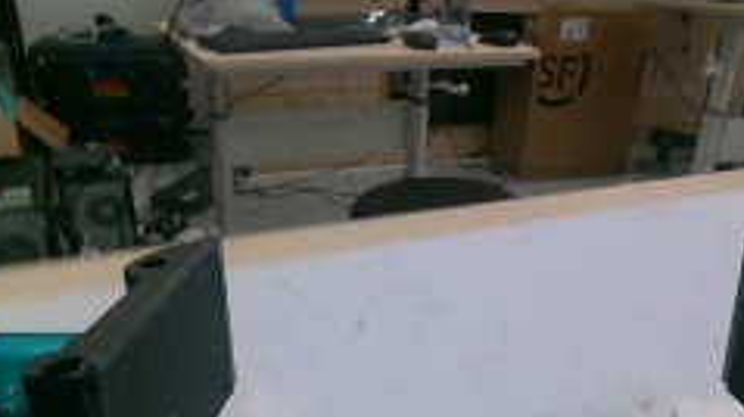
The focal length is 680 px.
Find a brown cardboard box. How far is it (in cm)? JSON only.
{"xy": [565, 107], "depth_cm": 270.0}
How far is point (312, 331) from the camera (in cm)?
35.8
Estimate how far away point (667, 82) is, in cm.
288.8
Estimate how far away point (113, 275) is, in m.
0.420
